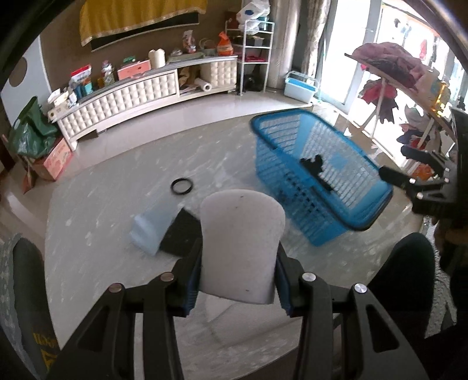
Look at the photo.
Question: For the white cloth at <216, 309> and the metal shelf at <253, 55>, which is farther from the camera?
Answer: The metal shelf.

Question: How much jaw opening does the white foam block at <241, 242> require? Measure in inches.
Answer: 1.7 in.

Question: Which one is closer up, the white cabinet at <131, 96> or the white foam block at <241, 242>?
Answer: The white foam block.

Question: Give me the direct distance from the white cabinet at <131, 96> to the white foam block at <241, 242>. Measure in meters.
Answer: 1.519 m.

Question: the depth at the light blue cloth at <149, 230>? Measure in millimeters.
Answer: 290 mm.

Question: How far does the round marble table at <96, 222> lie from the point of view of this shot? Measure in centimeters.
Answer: 29.5 cm.

